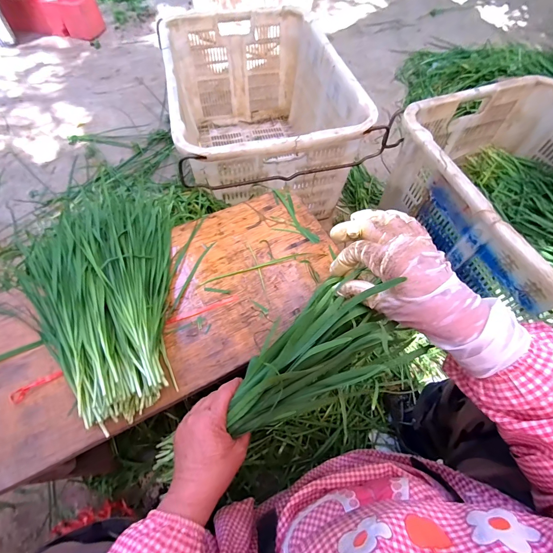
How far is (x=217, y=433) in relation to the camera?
32.3 centimetres

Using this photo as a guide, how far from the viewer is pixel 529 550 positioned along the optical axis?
21.7 cm

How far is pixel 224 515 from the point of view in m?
0.409

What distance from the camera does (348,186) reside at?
39.35 inches

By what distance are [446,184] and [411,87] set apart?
92.1cm

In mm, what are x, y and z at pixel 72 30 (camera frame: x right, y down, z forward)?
(-922, -1111, 1342)

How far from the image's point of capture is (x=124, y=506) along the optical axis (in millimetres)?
588

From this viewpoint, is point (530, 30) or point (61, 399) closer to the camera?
point (61, 399)

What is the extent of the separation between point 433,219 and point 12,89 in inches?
63.13

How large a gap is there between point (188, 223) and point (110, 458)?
49.7 centimetres

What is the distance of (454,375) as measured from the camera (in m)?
0.305

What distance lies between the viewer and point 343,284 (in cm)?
30.4

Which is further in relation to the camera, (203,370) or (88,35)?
(88,35)

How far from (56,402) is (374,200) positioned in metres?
0.950

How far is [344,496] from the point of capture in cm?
34.5

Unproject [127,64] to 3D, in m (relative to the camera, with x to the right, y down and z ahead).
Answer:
(-0.645, -0.914, 1.289)

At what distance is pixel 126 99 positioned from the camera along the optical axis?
119.5 centimetres

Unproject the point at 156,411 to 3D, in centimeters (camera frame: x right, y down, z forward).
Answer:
(-16.9, 18.8, 42.3)

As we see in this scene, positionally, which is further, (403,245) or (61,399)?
(61,399)

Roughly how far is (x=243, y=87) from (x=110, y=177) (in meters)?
0.560

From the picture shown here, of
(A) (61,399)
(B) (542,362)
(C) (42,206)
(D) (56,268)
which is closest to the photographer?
(B) (542,362)

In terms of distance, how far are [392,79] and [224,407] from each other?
147.5cm

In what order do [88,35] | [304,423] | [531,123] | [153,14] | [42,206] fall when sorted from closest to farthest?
1. [304,423]
2. [531,123]
3. [42,206]
4. [88,35]
5. [153,14]
